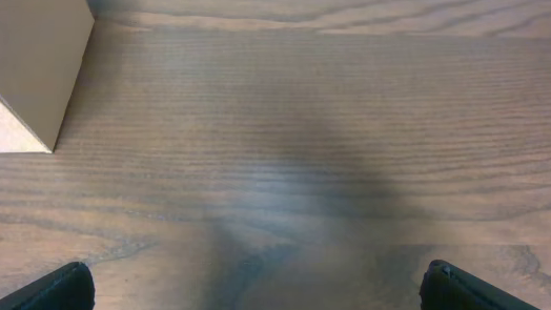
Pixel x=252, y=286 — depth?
17.9 cm
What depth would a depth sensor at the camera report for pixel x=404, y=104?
25.3 cm
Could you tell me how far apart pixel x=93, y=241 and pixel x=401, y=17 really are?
29.6 cm
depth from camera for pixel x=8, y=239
18.0 cm
